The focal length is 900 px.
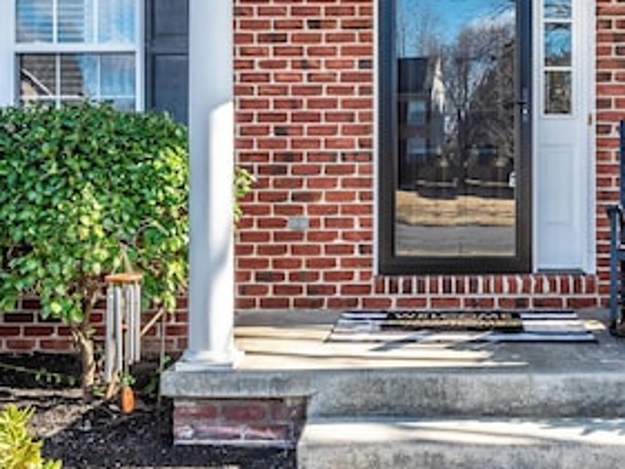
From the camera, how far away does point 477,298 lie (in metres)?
4.74

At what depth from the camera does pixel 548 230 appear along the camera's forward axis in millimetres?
4918

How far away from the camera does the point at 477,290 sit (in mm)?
4745

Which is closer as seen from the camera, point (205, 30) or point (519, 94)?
point (205, 30)

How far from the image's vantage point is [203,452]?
3.58 meters

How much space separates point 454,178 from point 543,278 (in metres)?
0.72

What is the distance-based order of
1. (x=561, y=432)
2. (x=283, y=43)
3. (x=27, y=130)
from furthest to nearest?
1. (x=283, y=43)
2. (x=27, y=130)
3. (x=561, y=432)

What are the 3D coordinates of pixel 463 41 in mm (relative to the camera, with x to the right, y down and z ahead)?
(828, -1061, 4794)

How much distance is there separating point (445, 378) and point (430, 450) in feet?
1.19

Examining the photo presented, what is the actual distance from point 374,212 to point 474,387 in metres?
1.64

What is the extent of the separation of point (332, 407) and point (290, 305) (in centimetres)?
148

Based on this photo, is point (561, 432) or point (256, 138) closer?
point (561, 432)

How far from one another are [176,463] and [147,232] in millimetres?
1018

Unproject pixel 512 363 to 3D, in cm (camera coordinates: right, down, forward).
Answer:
(80, 51, 355)

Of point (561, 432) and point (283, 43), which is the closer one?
point (561, 432)

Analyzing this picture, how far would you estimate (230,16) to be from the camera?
11.7 ft

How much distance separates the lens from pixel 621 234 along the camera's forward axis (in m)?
4.08

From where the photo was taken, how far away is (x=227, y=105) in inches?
140

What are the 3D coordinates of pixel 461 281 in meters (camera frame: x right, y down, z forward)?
(0.80, 0.25, 4.78)

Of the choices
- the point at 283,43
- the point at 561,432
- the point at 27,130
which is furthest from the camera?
the point at 283,43

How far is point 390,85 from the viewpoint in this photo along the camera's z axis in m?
4.85

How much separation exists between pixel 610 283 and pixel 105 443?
237 centimetres

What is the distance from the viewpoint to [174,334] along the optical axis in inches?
199
